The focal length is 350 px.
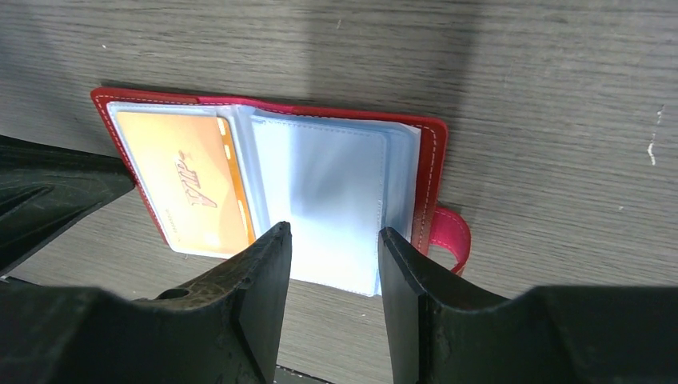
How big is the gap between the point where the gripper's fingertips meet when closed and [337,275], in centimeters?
3.7

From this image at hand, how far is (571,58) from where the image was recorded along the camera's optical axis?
0.333 ft

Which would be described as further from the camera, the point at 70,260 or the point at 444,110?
the point at 70,260

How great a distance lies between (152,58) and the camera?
145 mm

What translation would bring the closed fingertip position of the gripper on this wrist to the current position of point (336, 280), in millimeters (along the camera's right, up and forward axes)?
(1, -28, 29)

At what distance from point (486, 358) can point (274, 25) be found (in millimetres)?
119

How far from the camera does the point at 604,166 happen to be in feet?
0.386

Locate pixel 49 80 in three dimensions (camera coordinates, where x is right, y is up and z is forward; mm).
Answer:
(-144, 56, 170)

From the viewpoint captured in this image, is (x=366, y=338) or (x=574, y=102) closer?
(x=574, y=102)

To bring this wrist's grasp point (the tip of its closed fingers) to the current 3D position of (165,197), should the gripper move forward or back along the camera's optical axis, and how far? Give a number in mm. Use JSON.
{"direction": "forward", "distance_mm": 29}

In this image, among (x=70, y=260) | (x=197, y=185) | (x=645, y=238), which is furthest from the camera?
(x=70, y=260)

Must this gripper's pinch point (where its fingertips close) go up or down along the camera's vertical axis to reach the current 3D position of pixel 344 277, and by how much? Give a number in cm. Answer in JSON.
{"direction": "down", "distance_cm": 2.6}

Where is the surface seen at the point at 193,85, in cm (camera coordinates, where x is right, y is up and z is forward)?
(-6.3, 4.6, 14.7)

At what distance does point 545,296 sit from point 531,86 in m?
0.096

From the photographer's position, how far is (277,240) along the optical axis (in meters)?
0.119

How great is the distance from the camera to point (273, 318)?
4.27 inches

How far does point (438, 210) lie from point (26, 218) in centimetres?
19.1

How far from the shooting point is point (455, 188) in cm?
13.9

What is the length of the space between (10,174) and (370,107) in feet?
0.508

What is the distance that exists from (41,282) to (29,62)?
0.270m

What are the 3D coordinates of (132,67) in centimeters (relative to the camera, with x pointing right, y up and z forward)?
(-9.2, 5.5, 15.0)

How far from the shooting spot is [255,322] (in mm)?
85

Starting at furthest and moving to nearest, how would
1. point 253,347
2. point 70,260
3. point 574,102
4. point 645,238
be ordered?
point 70,260 → point 645,238 → point 574,102 → point 253,347

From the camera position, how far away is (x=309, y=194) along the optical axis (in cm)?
15.2

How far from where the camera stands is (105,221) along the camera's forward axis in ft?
0.769

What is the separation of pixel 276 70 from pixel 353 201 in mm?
60

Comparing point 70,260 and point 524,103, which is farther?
point 70,260
